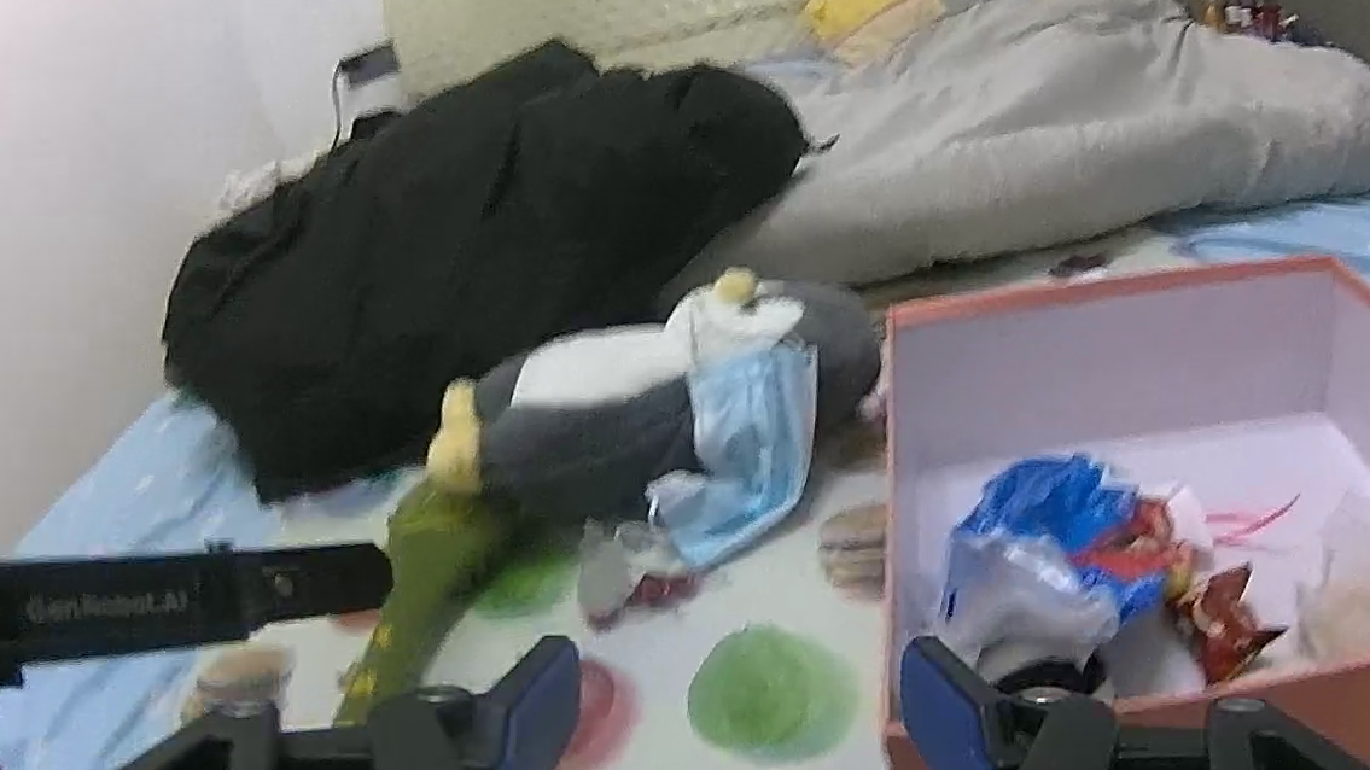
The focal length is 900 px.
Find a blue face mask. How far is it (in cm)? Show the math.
Pixel: (756, 406)
Endpoints: (697, 569), (776, 344)
Apparent size = sqrt((776 - 697)**2 + (569 - 344)**2) = 238 px
True size ~ 15.4 cm
Distance from the camera = focal length * true size / apparent size = 900 * 15.4 / 238 = 58.2 cm
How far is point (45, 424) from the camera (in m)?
1.277
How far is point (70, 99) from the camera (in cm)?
134.8
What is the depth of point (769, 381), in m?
0.576
